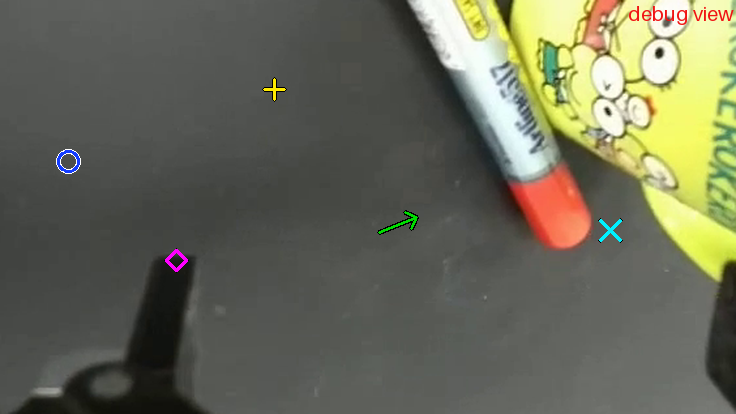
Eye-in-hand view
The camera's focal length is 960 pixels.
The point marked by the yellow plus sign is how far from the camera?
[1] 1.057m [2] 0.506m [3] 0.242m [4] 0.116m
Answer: [3]
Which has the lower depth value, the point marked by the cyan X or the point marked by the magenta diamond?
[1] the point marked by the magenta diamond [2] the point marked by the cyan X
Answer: [1]
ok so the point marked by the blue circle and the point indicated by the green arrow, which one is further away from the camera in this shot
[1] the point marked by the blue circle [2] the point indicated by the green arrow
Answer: [2]
